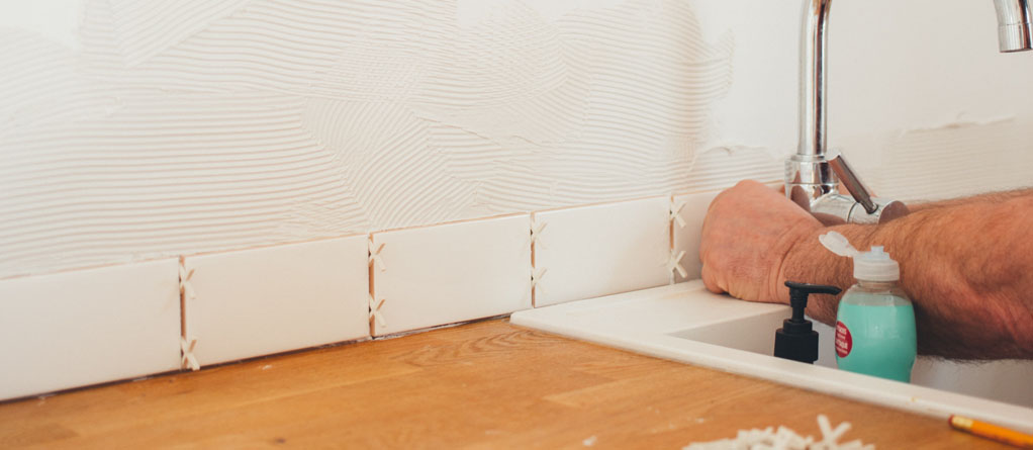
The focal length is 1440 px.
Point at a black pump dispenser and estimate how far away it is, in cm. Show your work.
Pixel: (799, 326)
Edges: (792, 359), (808, 284)
Span in pixels = √((808 - 792)² + (359 - 284)²) = 77 px
Actual span ≈ 6.9 cm
Distance = focal length · actual span / span in pixels = 1440 · 6.9 / 77 = 129.0 cm
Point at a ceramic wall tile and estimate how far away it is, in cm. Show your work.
Pixel: (277, 298)
Edges: (186, 317), (368, 279)
Span in pixels = √((368 - 186)² + (317 - 279)²) = 186 px
Actual span ≈ 16.7 cm
Distance = focal length · actual span / span in pixels = 1440 · 16.7 / 186 = 129.3 cm
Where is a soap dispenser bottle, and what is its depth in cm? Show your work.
Pixel: (873, 316)
Edges: (844, 236), (888, 378)
Span in pixels = √((888 - 844)² + (378 - 236)²) = 149 px
Actual span ≈ 13.0 cm
Distance = focal length · actual span / span in pixels = 1440 · 13.0 / 149 = 125.6 cm
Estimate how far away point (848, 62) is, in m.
1.750
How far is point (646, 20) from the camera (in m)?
1.544
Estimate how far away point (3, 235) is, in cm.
116.9
